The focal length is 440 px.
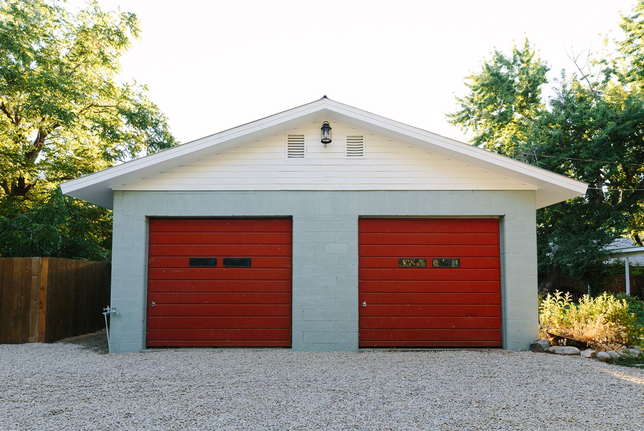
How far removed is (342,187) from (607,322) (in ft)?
16.0

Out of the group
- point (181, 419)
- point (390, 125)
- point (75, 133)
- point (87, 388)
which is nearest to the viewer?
point (181, 419)

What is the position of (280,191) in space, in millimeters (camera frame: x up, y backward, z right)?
(418, -7625, -710)

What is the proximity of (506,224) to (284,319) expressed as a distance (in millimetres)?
4157

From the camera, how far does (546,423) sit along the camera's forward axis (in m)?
4.00

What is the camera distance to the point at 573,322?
7.46 meters

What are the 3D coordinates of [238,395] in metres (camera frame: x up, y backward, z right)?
(-1.95, -4.79, -0.91)

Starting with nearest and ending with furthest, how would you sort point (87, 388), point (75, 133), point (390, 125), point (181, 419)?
point (181, 419), point (87, 388), point (390, 125), point (75, 133)

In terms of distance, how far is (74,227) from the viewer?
559 inches

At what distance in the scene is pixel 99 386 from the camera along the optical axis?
5180 millimetres

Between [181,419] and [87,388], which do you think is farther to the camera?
[87,388]

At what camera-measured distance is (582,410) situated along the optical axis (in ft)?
14.3

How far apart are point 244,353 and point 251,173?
9.81 ft

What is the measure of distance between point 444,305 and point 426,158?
8.41 ft

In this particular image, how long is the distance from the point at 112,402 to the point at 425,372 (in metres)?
3.75

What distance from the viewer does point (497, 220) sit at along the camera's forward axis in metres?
7.79

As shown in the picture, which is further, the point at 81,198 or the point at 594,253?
the point at 594,253

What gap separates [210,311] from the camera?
7.58 meters

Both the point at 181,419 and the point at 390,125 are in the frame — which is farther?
the point at 390,125

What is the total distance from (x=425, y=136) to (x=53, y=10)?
1622cm

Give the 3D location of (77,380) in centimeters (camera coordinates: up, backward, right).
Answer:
(-205, -549, -304)

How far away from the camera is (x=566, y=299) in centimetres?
809

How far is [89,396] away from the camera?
481 cm
